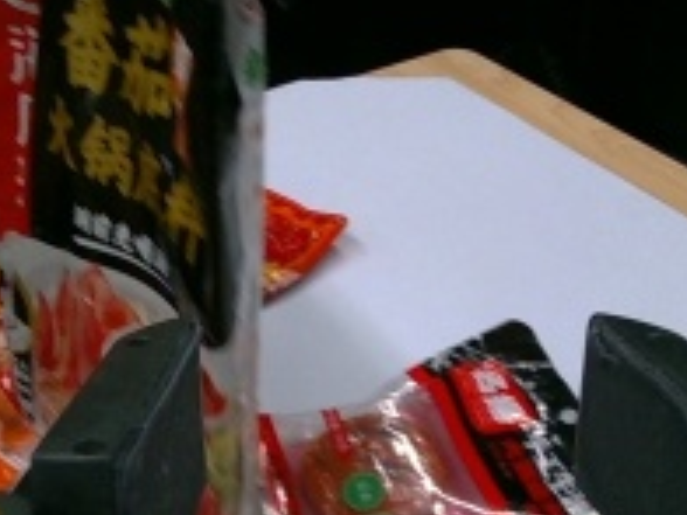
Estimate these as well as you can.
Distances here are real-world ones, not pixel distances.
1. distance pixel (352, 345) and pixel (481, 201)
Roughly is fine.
~16 cm
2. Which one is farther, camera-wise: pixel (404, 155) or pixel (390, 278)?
Pixel (404, 155)
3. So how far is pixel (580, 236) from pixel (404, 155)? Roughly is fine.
~15 cm
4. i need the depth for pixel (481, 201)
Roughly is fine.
~52 cm
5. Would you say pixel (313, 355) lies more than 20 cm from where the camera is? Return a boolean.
True
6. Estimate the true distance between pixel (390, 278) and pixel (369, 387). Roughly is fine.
~9 cm
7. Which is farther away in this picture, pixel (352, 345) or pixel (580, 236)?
Pixel (580, 236)
